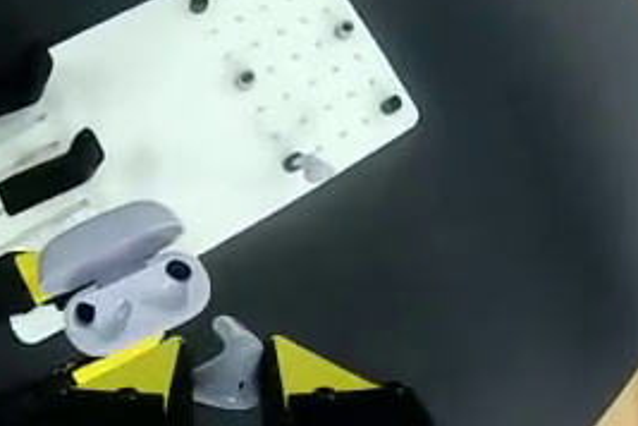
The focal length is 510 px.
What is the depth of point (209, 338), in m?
0.292
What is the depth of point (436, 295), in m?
0.320
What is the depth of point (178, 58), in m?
0.312
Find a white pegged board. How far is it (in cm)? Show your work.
Location: (232, 94)
Edges: (106, 19), (228, 239)
Span in the image = √((228 − 106)² + (239 − 19)²) = 252 px
True span ≈ 15.9 cm
Distance = focal length × true span / span in the image = 510 × 15.9 / 252 = 32.2 cm
